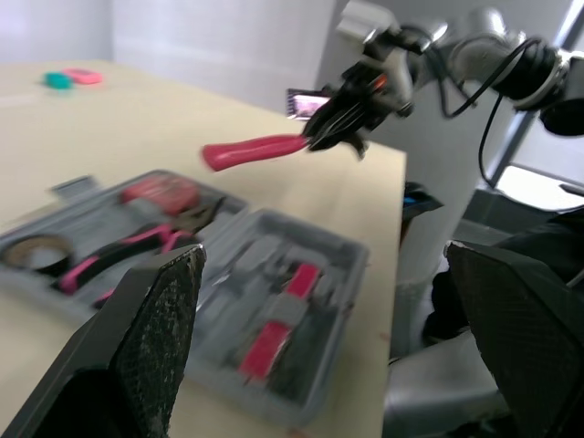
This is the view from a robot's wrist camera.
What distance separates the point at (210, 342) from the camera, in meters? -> ~0.21 m
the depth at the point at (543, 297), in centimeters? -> ~7 cm
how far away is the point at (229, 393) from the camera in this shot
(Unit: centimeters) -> ~18 cm
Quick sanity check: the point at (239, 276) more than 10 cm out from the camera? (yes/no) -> Yes
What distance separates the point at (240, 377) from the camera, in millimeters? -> ~188 mm
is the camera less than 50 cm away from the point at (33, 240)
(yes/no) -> Yes
